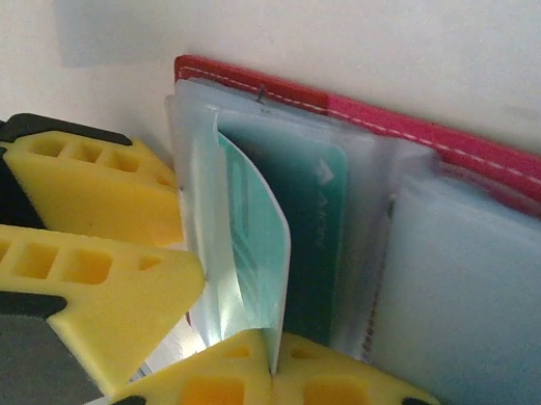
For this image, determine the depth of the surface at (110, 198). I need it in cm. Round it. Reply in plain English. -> The range from the camera to the surface at (110, 198) is 13 cm.
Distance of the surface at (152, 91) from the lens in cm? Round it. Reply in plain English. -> The estimated depth of the surface at (152, 91) from the camera is 14 cm.
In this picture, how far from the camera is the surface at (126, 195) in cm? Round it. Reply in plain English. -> The distance from the camera to the surface at (126, 195) is 13 cm.
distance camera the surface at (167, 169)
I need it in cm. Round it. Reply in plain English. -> From where the picture was taken, the surface at (167, 169) is about 14 cm away.
